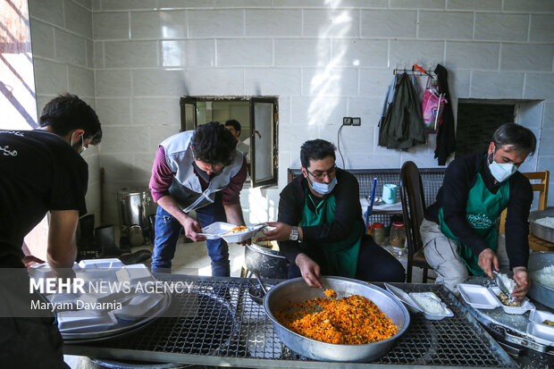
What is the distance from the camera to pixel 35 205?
1.12m

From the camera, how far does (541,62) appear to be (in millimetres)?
4176

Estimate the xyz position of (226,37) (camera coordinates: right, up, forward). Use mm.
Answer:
(-564, 1647, 4109)

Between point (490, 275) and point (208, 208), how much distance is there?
165cm

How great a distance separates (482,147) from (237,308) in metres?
5.52

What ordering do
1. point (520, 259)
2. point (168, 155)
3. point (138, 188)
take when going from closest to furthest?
point (520, 259) < point (168, 155) < point (138, 188)

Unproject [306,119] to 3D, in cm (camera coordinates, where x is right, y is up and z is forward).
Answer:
(34, 75, 425)

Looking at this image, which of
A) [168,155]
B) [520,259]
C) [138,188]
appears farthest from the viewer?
[138,188]

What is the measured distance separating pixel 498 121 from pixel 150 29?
4.83 metres

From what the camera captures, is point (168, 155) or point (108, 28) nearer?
point (168, 155)

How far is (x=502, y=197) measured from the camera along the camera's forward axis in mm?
1982

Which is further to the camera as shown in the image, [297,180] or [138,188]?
[138,188]

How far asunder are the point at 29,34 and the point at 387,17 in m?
3.51

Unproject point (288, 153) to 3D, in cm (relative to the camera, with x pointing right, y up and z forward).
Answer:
(13, 37, 432)

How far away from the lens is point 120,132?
170 inches

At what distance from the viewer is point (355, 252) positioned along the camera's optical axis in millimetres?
1997

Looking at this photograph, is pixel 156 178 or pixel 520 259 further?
pixel 156 178

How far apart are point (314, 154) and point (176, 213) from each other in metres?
0.92

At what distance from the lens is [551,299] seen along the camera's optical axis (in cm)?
130

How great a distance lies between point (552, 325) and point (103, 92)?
14.8ft

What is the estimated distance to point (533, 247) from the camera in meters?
2.26

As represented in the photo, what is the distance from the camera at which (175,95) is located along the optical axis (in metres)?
4.24

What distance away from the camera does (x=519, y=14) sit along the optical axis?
4.09m
